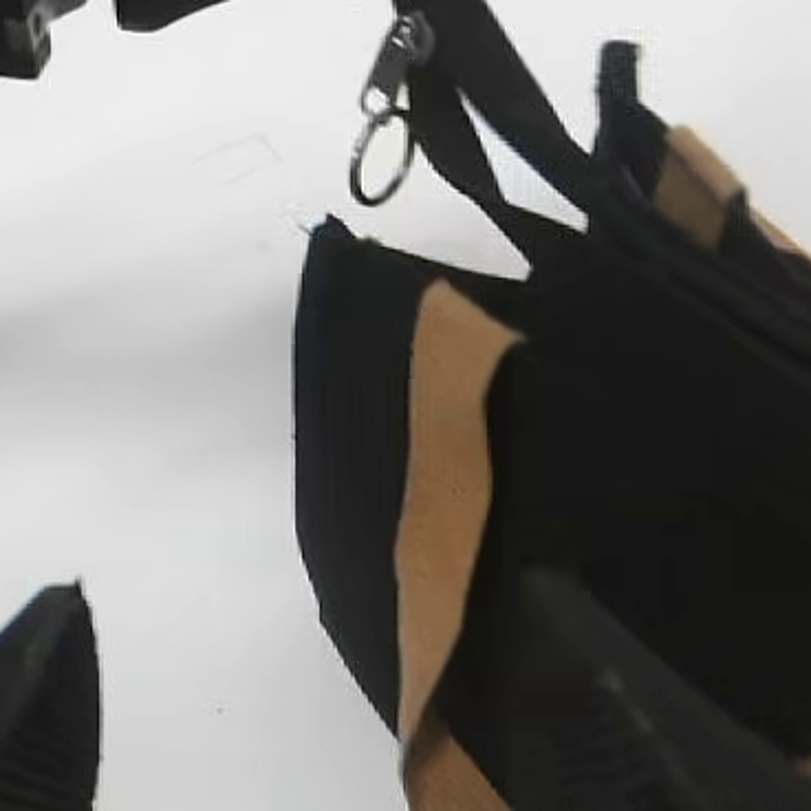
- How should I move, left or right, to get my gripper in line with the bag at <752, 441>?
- I'd say right.
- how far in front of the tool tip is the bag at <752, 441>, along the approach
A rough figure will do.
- 0.08 m along the approach axis.
